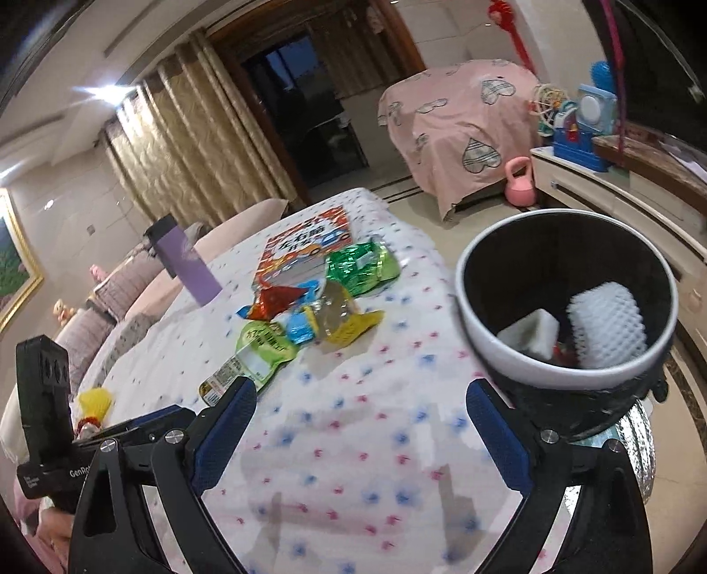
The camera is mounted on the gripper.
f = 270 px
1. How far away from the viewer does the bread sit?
Not in the image.
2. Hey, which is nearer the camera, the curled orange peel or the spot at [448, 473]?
No curled orange peel in this image.
